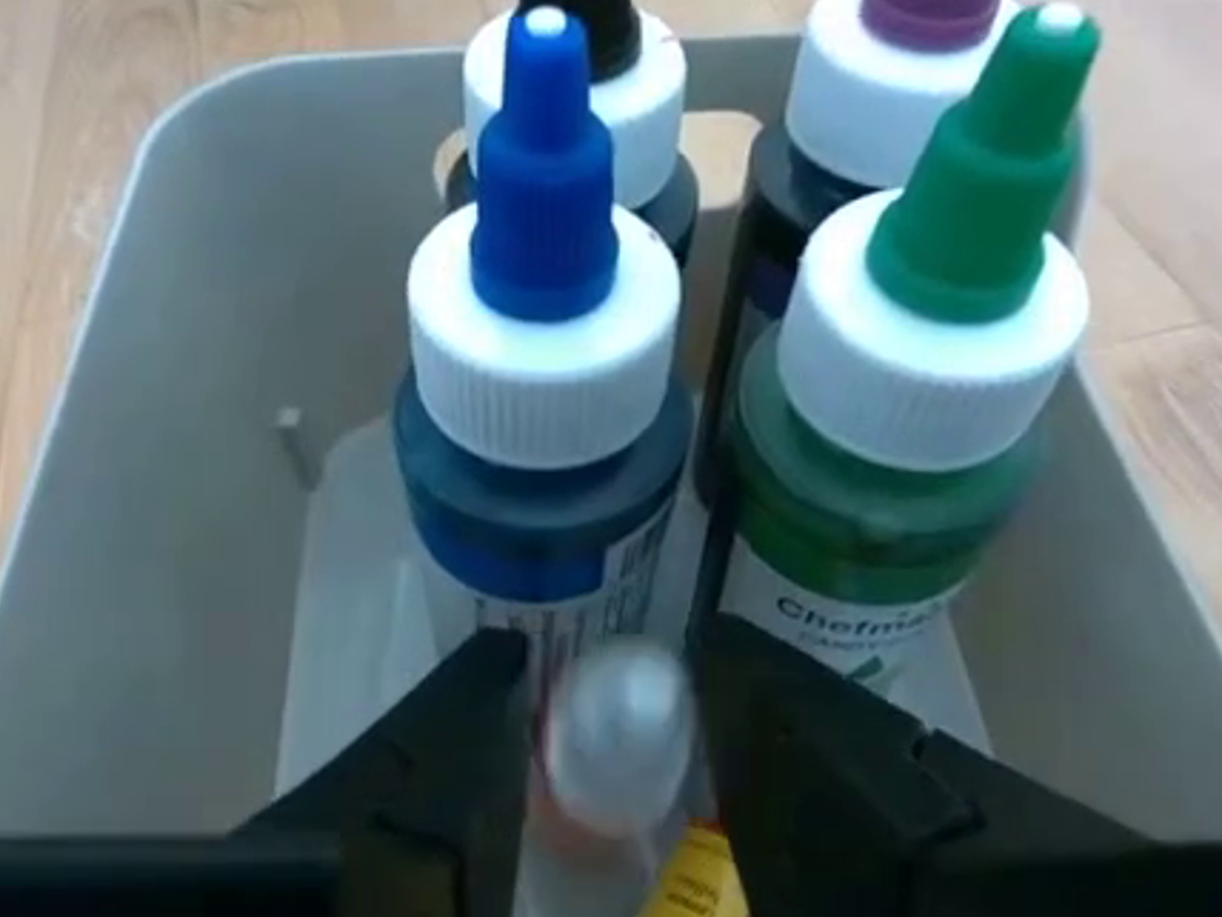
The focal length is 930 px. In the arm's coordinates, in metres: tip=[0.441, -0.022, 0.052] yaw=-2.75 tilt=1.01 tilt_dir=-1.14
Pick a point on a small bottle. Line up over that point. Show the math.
Small bottle: pixel (906, 367)
Where the gripper would land: (617, 669)
Gap right in the picture ≈ 0.026 m
Gap up in the picture ≈ 0.008 m
Picture right, in the arm's axes = (cos(yaw), sin(yaw)) = (cos(-2.75), sin(-2.75)) = (-0.924, -0.382)
Picture up, in the arm's axes = (-sin(yaw), cos(yaw)) = (0.382, -0.924)
Move = gap right × picture right + gap up × picture up = 0.026 × (-0.924, -0.382) + 0.008 × (0.382, -0.924) = (-0.021, -0.017) m
New position = tip + move = (0.441, -0.022) + (-0.021, -0.017) = (0.420, -0.039) m
Distance to move = √((-0.021)² + (-0.017)²) = 0.027 m
Already lined up (within 0.02 m)? 0.027 ≥ 0.02, so no
